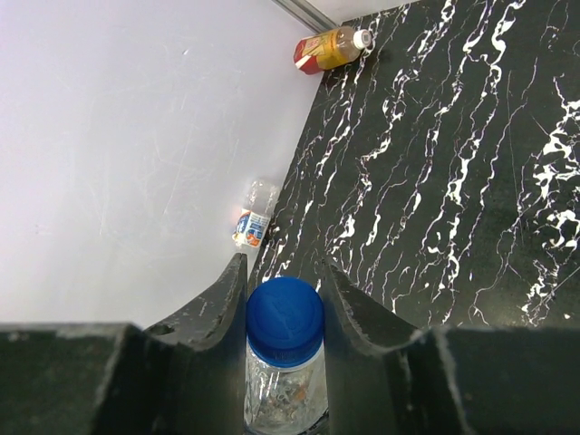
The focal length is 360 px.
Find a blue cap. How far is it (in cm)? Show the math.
Position in the image: (285, 312)
Edges: (285, 277), (285, 367)
Apparent span = 367 − 277 = 90 px
Real span ≈ 3.0 cm
Distance = focal length × real span ÷ apparent span = 360 × 3.0 ÷ 90 = 12.0 cm
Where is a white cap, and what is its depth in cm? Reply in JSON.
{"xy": [363, 38], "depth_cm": 64.4}
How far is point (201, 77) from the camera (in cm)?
68.3
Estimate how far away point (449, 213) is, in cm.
47.4
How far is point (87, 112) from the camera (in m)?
0.600
